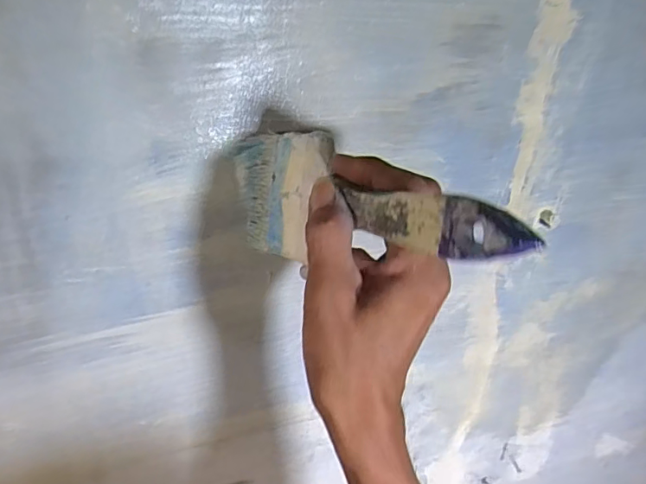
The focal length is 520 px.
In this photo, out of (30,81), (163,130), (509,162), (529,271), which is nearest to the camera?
(30,81)

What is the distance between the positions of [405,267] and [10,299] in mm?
246

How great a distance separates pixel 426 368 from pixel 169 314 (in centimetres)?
28.0

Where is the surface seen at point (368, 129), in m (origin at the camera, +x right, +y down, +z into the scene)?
(0.032, -0.079, 0.363)

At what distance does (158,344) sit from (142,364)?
0.066ft

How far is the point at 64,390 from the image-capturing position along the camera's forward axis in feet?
1.195

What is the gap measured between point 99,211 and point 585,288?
0.486 meters

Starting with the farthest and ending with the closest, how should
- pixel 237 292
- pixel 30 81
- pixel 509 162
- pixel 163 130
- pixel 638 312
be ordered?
1. pixel 638 312
2. pixel 509 162
3. pixel 237 292
4. pixel 163 130
5. pixel 30 81

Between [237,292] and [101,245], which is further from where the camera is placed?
[237,292]

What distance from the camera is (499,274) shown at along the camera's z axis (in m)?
0.492

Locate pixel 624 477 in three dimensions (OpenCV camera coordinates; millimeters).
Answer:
(494, 386, 846)

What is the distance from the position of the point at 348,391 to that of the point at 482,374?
0.359 m

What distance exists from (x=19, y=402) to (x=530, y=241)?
13.76 inches

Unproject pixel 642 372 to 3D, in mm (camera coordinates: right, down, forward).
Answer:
(427, 174, 692)

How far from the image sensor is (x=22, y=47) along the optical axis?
0.856 ft

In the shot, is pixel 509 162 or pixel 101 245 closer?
pixel 101 245

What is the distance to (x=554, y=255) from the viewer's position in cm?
50.8

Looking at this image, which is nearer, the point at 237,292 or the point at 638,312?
the point at 237,292

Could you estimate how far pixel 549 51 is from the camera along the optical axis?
388 millimetres

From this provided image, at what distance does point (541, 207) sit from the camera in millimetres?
469

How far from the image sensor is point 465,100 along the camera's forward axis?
384 mm

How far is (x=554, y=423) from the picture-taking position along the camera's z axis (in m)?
0.670

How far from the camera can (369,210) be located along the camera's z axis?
245 mm
